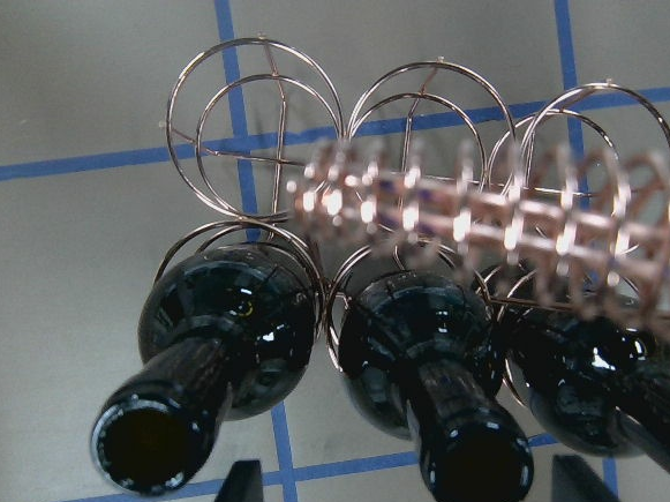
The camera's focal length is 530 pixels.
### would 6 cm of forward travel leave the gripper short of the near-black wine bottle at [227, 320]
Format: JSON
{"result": false}

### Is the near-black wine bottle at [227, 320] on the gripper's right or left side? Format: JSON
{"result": "left"}

